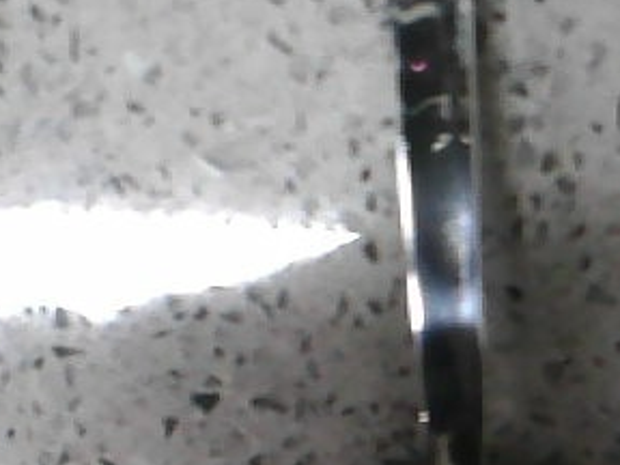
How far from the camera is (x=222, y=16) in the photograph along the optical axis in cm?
11.3

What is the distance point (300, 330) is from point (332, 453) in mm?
15

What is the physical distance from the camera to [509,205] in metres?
0.11

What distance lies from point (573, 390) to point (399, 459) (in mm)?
22

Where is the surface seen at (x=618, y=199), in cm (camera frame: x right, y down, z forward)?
(3.3, -0.4, 10.9)

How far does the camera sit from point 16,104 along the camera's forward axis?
0.12 m

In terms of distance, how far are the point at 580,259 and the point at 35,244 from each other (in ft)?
0.20

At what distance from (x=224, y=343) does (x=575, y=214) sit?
42mm

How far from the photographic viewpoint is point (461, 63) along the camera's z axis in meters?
0.11

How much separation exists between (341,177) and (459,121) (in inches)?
0.58

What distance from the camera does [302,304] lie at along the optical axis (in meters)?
0.12

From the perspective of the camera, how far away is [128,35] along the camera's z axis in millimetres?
116

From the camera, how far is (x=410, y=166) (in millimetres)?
111

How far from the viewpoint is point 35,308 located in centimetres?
12.6

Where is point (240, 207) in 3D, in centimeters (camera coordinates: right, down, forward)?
(-0.8, -0.3, 11.8)

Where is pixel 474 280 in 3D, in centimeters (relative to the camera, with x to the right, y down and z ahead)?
(1.8, 0.5, 11.2)

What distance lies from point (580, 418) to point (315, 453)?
3.1 centimetres

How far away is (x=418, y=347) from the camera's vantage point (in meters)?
0.12
